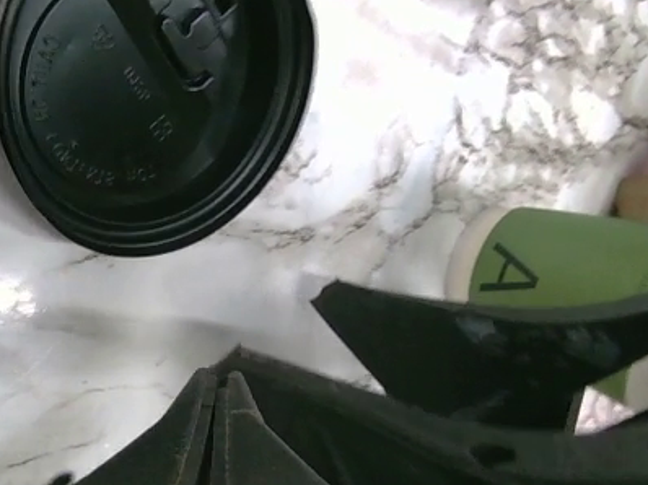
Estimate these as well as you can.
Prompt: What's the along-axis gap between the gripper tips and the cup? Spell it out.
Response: one hundred six millimetres

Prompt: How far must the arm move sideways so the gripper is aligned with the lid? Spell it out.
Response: nineteen millimetres left

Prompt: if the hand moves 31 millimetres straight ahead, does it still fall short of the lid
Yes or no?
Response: yes

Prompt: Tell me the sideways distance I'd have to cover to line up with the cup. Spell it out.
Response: one hundred fifty-one millimetres right

